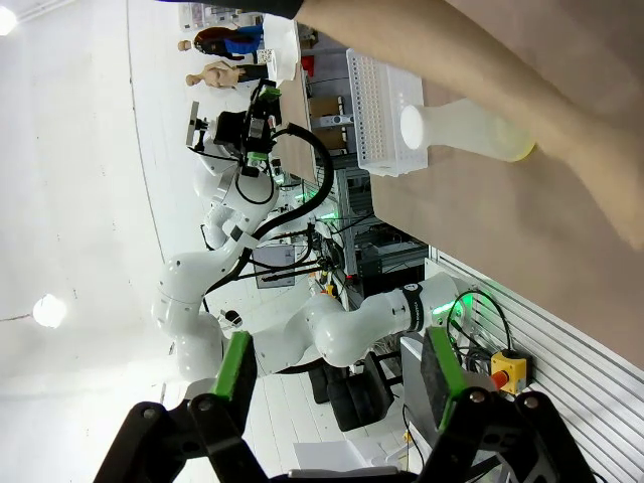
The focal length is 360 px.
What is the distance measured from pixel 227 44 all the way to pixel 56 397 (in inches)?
155.83

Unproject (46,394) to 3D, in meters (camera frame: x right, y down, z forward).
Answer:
(-2.974, 1.592, 2.842)

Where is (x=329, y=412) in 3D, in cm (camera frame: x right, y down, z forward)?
(4.1, 142.9, 291.4)

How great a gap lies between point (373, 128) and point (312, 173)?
0.966m

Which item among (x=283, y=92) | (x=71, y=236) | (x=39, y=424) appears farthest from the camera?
(x=71, y=236)

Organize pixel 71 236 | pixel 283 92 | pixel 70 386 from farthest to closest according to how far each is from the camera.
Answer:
pixel 71 236
pixel 70 386
pixel 283 92

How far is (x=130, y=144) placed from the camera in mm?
3386

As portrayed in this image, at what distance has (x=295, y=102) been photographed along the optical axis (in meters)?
1.769

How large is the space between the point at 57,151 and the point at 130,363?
2468 mm

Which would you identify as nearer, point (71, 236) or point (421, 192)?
point (421, 192)

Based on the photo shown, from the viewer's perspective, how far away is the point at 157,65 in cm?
323.9

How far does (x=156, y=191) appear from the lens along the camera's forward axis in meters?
3.610

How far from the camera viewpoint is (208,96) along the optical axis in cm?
349.3

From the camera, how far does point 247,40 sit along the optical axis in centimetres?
296.5

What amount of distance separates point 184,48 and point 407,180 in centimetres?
350.7

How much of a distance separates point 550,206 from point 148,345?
163.95 inches

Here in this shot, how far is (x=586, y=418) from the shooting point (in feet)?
1.637

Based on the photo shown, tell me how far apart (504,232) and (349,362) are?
1.503ft

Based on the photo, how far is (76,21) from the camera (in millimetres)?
2788

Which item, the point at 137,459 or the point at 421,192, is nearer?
the point at 137,459

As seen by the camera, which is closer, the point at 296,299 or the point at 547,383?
the point at 547,383

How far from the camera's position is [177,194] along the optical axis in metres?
3.689

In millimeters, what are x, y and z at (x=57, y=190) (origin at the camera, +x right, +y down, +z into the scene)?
(-2968, -617, 3249)
